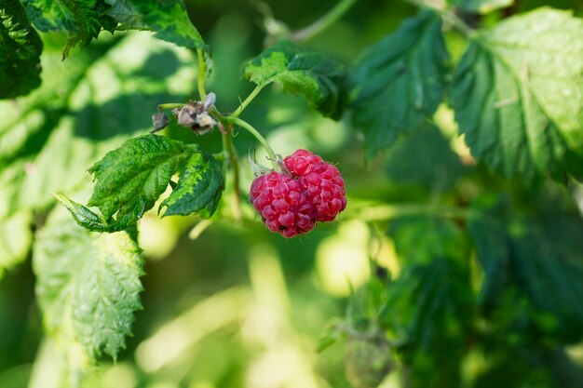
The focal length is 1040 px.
the depth at the red raspberry near (x=318, y=183)?
About 206 millimeters
So how far away from us is the raspberry stem near (x=259, y=140) in this picture?
About 205 millimeters
